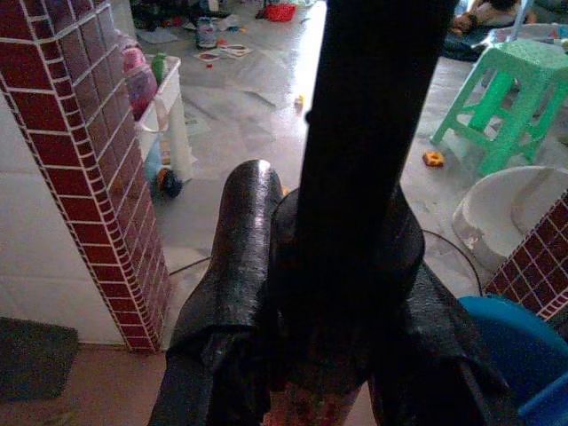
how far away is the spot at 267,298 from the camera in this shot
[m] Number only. 0.062
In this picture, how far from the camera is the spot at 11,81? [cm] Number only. 27.7
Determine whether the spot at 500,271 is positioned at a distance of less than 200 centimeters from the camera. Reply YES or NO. YES
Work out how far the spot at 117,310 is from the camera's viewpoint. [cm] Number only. 51.2
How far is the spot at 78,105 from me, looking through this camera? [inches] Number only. 11.9
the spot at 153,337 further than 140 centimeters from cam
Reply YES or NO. NO
